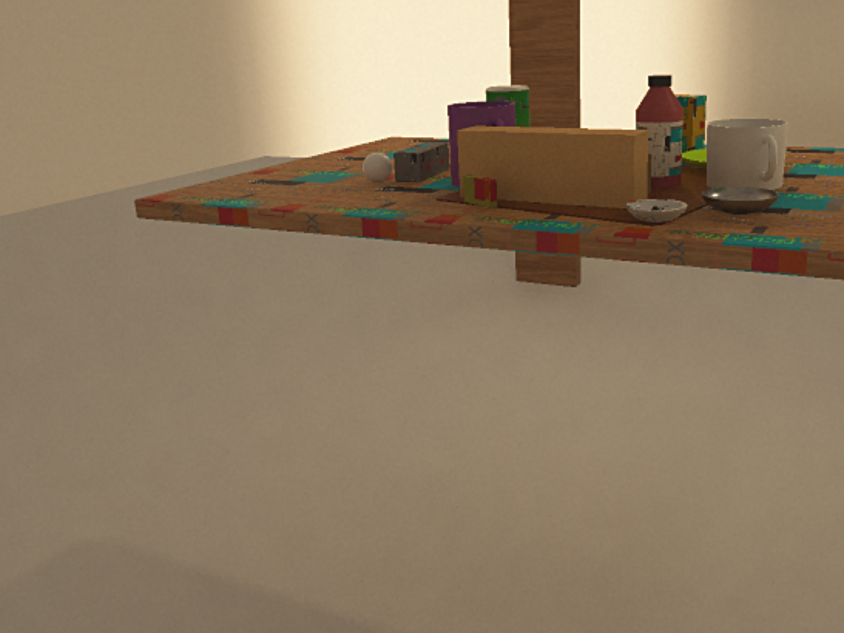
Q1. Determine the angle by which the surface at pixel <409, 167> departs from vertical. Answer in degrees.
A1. 0

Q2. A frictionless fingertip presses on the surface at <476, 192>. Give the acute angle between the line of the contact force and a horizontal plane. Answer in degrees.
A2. 0

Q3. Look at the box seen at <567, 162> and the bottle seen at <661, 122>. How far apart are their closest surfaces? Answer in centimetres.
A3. 9

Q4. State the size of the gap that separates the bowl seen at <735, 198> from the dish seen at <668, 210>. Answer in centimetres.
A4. 3

